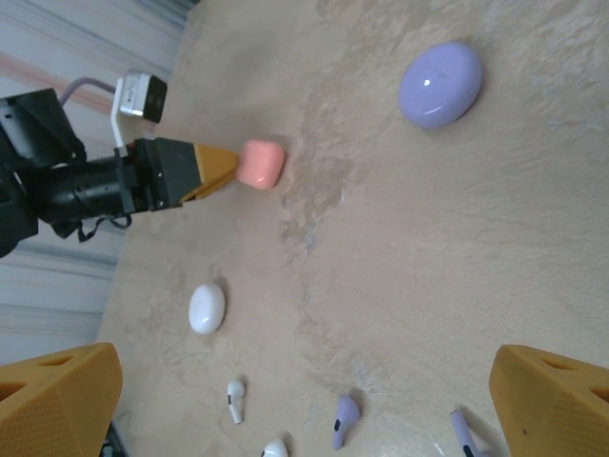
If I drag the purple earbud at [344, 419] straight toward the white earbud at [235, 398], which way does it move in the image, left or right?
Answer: left
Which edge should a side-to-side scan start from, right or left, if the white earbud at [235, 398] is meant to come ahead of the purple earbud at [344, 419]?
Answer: left
